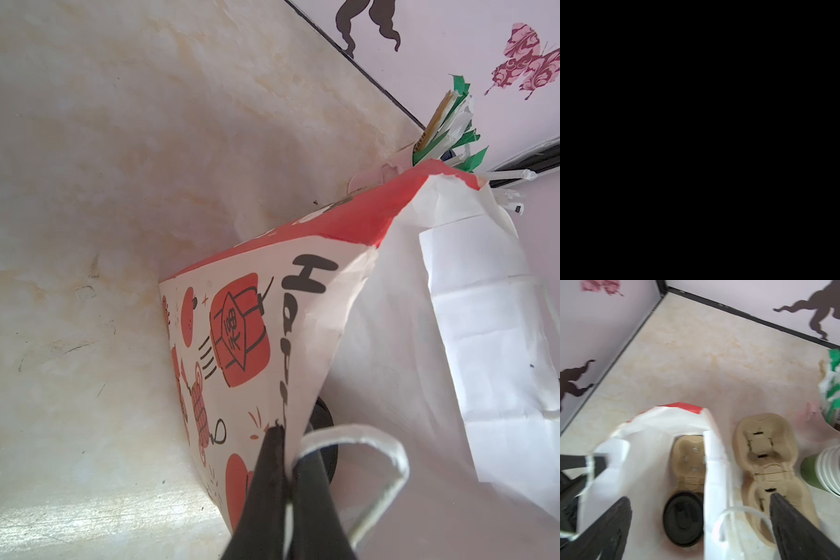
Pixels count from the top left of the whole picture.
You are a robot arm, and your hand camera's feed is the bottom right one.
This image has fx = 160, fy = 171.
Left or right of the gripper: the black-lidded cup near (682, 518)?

left

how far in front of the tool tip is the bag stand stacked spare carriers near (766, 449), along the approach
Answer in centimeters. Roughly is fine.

about 21 cm

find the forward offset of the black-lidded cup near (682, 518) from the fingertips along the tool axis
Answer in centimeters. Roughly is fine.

about 13 cm

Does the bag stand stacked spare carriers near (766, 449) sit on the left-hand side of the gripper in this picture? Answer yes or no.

no

